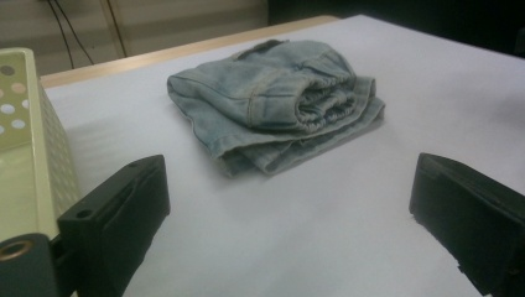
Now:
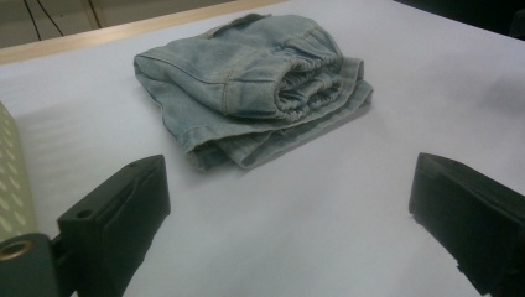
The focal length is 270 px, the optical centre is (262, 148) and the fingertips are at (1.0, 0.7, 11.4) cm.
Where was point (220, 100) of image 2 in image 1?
[245, 113]
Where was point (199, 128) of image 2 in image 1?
[228, 136]
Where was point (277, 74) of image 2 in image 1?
[298, 90]
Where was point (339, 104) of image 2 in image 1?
[354, 118]
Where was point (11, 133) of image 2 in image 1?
[65, 142]
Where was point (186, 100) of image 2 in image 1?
[214, 114]
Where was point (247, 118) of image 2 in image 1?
[269, 129]
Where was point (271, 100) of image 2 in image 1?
[292, 112]
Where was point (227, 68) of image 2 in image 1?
[251, 85]
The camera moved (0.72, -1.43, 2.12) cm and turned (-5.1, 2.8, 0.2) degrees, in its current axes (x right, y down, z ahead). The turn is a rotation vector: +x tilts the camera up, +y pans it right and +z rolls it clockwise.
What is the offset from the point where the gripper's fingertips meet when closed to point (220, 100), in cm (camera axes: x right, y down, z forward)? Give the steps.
Same point in image 1: (245, 113)
Lens distortion: small
Corrected for the turn = (245, 113) rotated by (5.1, -2.8, -0.2) degrees = (231, 88)
Disparity in y = 88 - 100 = -12 px
Pixels from centre = 88 - 148 = -60 px
Depth = (focal length * move down - pixels from centre * move ahead) / disparity = (270 * (-1.43) - (-60) * 2.12) / (-12) = (-386.1 - (-127.2)) / (-12) = -258.9 / (-12) = 21.6 cm
Right of the camera = (x - centre x) * depth / focal length = (220 - 262) * 21.6 / 270 = -3.4 cm
Down from the camera = (y - centre y) * depth / focal length = (100 - 148) * 21.6 / 270 = -3.8 cm
Offset = (right, down, depth) - fingertips = (-3.4, -3.8, 21.6) - (1.0, 0.7, 11.4) = (-4.4, -4.5, 10.2) cm
Would the fingertips close on that exact spot? no
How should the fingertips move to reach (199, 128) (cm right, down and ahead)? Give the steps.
Same point in image 1: (228, 136)
Lens distortion: small
Corrected for the turn = (228, 136) rotated by (5.1, -2.8, -0.2) degrees = (214, 112)
Disparity in y = 112 - 128 = -16 px
Pixels from centre = 112 - 148 = -36 px
Depth = (focal length * move down - pixels from centre * move ahead) / disparity = (270 * (-1.43) - (-36) * 2.12) / (-16) = (-386.1 - (-76.32)) / (-16) = -309.78 / (-16) = 19.4 cm
Right of the camera = (x - centre x) * depth / focal length = (199 - 262) * 19.4 / 270 = -4.5 cm
Down from the camera = (y - centre y) * depth / focal length = (128 - 148) * 19.4 / 270 = -1.4 cm
Offset = (right, down, depth) - fingertips = (-4.5, -1.4, 19.4) - (1.0, 0.7, 11.4) = (-5.5, -2.1, 8.0) cm
Would the fingertips close on that exact spot? no
